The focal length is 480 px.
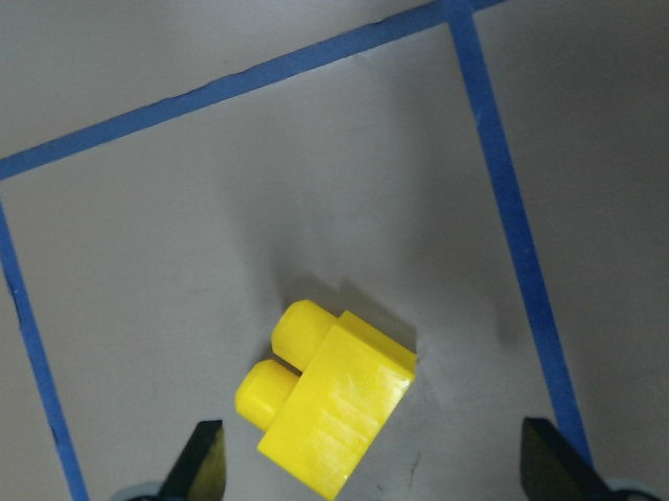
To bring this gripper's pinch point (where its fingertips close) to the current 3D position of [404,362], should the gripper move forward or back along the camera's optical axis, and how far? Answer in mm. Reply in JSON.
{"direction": "forward", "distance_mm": 23}

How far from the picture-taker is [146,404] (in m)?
0.22

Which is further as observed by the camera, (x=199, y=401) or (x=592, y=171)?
(x=199, y=401)

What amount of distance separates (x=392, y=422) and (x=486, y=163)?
0.12 metres

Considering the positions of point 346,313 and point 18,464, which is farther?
point 18,464

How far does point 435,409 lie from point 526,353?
0.148 ft

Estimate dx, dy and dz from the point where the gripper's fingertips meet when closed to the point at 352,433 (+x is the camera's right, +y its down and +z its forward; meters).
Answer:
(-0.007, 0.011, 0.021)

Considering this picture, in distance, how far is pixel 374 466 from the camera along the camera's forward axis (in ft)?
0.70

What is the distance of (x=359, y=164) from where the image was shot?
0.20 metres

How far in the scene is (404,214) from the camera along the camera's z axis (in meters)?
0.20

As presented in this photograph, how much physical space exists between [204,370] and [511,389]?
0.13m

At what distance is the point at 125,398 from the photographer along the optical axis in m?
0.23

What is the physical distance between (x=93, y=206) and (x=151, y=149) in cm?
3.8

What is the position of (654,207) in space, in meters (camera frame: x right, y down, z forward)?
(0.124, -0.017, 0.190)

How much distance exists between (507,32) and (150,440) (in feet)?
0.78

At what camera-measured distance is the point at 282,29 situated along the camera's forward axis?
204mm

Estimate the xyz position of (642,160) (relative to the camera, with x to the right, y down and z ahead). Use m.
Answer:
(0.119, -0.035, 0.189)

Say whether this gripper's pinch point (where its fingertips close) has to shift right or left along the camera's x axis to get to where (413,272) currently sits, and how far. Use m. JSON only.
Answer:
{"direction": "right", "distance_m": 0.020}

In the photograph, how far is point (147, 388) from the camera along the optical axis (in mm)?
223

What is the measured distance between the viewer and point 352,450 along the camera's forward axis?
7.14 inches

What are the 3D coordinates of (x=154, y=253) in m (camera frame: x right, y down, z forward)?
(-0.084, 0.002, 0.219)

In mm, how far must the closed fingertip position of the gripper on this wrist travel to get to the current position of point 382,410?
19

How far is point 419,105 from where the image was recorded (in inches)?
7.83

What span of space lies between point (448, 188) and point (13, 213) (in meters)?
0.20
